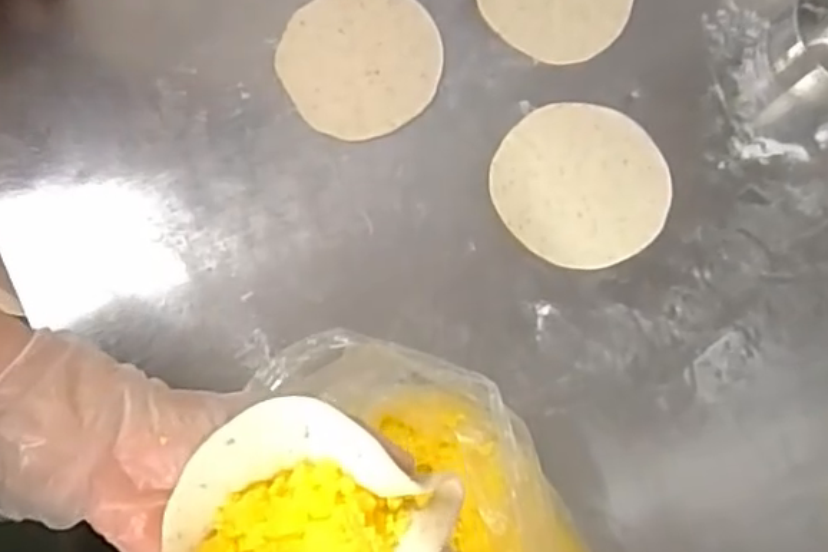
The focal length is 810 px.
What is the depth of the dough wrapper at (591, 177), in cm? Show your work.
Opposite edges: (488, 187), (673, 187)
Real size: about 13.4 cm
Apparent size = 673 - 488 = 185 px
Depth = focal length * real size / apparent size = 810 * 13.4 / 185 = 58.7 cm
